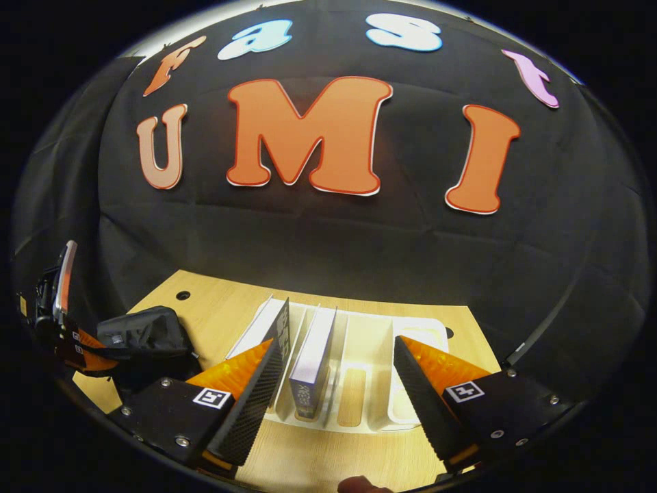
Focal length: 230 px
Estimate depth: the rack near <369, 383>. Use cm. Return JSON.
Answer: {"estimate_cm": 36.0}
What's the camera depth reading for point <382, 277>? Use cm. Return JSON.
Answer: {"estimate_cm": 57.4}
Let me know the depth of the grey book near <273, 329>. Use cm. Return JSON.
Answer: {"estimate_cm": 27.4}
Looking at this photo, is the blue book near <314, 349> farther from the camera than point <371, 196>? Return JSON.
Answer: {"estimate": false}
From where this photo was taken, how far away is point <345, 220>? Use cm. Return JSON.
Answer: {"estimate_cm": 49.2}
